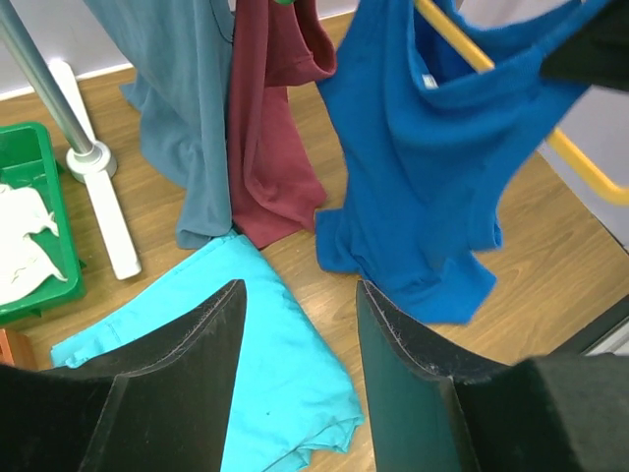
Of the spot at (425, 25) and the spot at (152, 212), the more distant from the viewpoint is the spot at (152, 212).
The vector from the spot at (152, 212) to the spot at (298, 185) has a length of 20.6 cm.
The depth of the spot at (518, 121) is 28.0 cm.
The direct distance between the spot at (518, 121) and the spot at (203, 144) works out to 28.2 cm.
